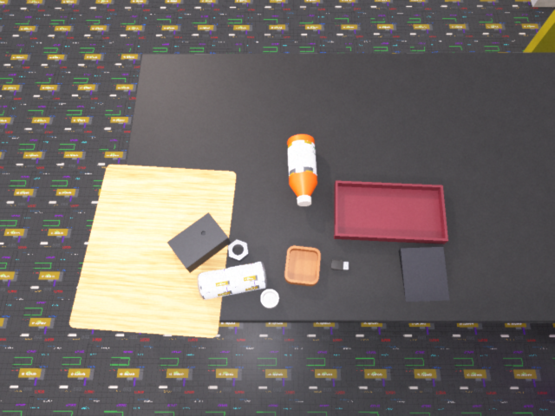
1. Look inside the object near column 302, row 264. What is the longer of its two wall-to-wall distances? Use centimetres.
6.6
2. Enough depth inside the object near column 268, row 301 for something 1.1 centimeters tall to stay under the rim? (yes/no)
yes
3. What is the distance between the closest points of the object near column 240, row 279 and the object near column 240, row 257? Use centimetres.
1.5
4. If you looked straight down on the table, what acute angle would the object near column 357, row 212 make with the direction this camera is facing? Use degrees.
86
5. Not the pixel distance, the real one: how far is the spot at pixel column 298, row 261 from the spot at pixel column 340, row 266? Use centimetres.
8.7
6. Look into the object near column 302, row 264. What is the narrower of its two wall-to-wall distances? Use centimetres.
5.9
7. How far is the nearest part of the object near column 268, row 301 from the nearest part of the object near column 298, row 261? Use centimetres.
3.4
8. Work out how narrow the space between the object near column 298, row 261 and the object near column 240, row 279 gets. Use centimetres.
3.8
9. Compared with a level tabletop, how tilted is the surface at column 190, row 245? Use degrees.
0
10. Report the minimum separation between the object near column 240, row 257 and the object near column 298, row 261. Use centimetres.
8.1
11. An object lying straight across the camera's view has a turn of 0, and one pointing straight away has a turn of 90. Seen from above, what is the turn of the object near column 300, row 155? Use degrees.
88
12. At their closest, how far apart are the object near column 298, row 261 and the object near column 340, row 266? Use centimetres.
2.4
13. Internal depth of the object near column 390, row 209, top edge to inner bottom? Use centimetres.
1.8
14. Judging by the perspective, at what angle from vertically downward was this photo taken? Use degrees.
21
